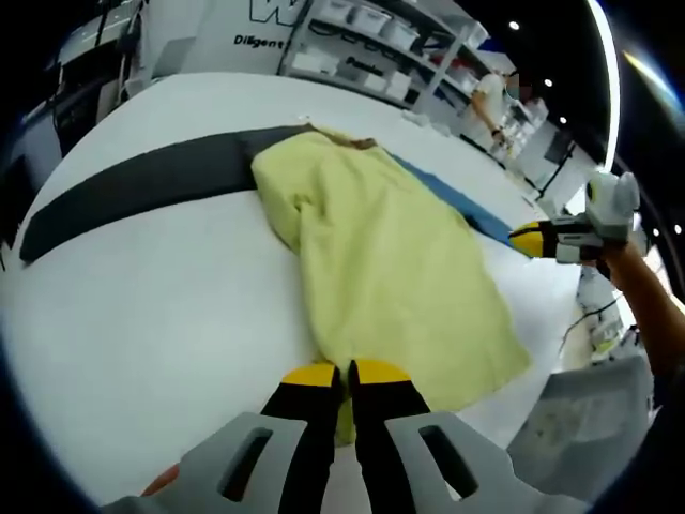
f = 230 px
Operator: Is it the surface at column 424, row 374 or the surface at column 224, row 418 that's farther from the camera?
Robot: the surface at column 424, row 374
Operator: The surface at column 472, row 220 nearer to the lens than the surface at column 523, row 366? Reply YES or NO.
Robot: NO
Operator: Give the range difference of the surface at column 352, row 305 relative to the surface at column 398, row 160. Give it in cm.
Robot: -25.0 cm
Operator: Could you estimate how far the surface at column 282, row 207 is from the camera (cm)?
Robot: 18.5 cm
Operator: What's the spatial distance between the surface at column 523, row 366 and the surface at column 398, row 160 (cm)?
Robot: 39.7 cm
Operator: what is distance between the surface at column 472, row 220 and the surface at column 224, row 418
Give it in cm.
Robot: 41.2 cm
